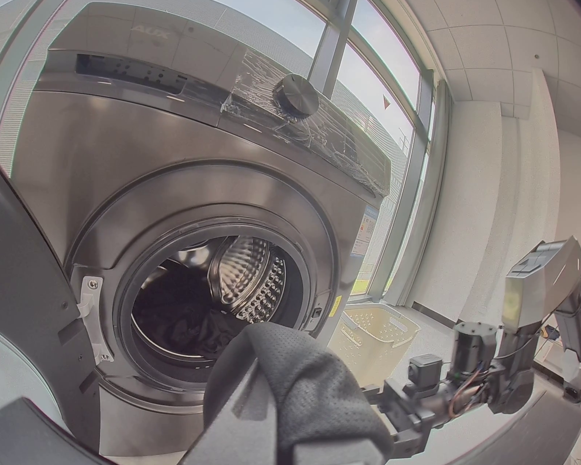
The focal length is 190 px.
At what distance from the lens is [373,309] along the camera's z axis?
0.867m

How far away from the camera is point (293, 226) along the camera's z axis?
0.290 m

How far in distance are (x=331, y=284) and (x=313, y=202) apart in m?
0.187

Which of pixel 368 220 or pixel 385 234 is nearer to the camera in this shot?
pixel 368 220

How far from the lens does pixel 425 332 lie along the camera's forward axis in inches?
56.46

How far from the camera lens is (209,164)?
19.3 cm

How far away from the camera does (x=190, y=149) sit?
0.172 m

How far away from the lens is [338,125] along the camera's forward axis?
0.920ft

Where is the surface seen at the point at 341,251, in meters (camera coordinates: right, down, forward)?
(0.100, 0.036, 0.363)

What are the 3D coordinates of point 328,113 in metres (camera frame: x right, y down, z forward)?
(0.059, -0.184, 0.264)

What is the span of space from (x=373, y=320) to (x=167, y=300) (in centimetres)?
93.5

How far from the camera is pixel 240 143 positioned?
200 mm

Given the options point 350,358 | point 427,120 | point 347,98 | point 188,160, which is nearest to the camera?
point 188,160

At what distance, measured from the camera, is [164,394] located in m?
0.208

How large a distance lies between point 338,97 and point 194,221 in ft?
4.112

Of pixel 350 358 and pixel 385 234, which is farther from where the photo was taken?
pixel 385 234

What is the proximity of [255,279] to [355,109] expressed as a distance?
128.3 centimetres

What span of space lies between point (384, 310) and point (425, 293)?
149.2cm

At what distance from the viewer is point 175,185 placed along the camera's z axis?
17.8 centimetres

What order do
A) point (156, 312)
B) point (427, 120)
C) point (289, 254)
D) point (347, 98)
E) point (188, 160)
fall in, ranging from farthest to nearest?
point (427, 120), point (347, 98), point (156, 312), point (289, 254), point (188, 160)

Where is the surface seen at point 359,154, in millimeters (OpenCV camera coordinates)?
(123, -140, 319)

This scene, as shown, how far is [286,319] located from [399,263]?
197.2 centimetres

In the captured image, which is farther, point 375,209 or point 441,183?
point 441,183
